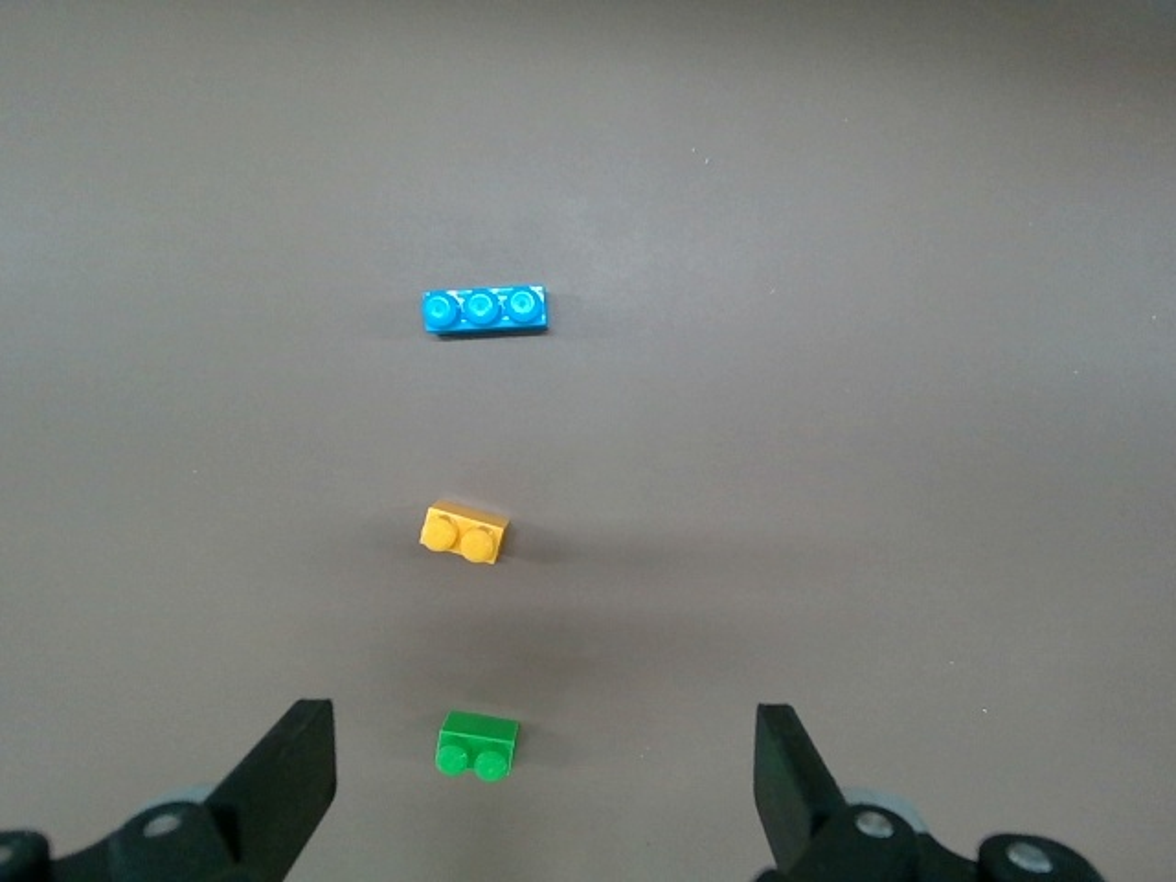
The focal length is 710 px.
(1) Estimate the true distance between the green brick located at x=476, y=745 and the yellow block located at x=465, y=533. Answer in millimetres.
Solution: 179 mm
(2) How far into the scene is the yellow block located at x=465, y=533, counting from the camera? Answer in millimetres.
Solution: 561 mm
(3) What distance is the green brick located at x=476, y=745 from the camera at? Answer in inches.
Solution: 23.0 in
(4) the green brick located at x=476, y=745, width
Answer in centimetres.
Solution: 6.4 cm
